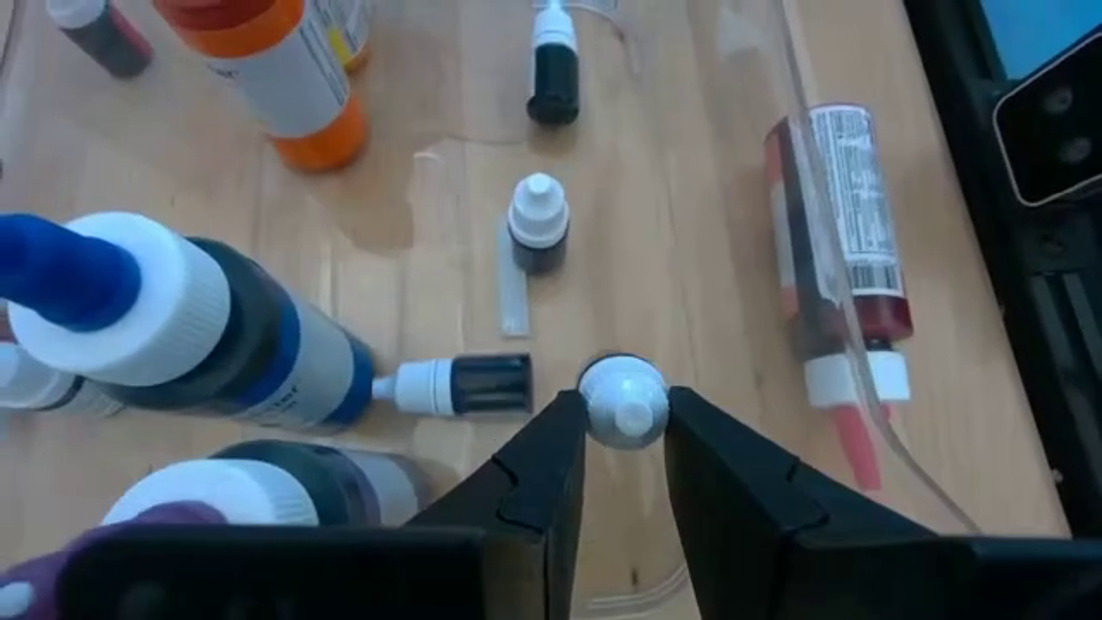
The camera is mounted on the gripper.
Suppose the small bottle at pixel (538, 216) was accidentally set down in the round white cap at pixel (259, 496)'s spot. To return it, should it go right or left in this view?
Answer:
Right.
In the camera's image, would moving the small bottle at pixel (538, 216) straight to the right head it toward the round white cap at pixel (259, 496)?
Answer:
No.
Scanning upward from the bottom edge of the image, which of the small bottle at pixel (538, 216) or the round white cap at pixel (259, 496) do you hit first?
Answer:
The round white cap.
